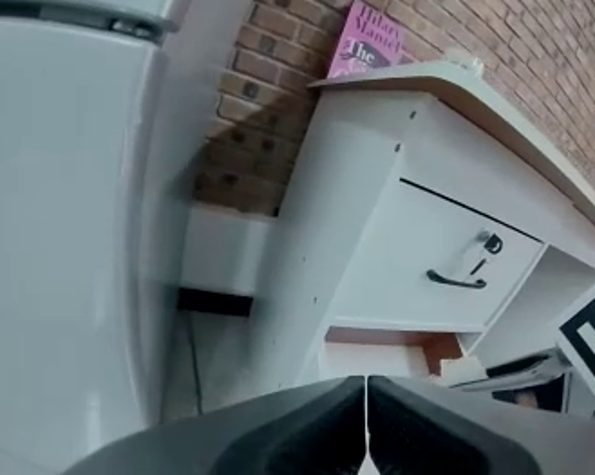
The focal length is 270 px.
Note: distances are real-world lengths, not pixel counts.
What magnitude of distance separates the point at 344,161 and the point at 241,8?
14.23 inches

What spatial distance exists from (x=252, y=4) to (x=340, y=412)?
2.514ft

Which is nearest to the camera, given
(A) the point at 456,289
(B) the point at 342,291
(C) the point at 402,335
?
(B) the point at 342,291

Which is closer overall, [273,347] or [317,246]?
[317,246]

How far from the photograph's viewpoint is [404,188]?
0.24 metres

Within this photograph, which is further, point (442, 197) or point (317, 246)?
point (317, 246)

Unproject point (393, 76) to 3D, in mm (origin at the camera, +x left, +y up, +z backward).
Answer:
(-77, 142, -208)

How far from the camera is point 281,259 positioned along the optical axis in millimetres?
589

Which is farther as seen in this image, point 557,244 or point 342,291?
point 557,244

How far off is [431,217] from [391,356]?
0.34 m

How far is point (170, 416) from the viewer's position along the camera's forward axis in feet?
1.82

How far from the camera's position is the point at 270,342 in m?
0.54

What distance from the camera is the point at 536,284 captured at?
67.1cm

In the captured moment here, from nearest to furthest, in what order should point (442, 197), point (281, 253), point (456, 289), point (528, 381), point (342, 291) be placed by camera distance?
1. point (528, 381)
2. point (442, 197)
3. point (342, 291)
4. point (456, 289)
5. point (281, 253)

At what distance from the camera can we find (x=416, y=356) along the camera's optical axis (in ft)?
1.60

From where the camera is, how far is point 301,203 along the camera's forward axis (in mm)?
539

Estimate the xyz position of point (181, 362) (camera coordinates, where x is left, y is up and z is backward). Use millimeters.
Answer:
(317, -323, -687)

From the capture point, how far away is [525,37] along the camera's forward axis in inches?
23.93

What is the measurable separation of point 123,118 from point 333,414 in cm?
15.4

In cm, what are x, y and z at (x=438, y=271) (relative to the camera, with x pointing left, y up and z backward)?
(-17.0, -4.2, -29.9)

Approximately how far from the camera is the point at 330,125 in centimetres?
46.2

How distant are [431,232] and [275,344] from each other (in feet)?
1.17

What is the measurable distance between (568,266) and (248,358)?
1013mm
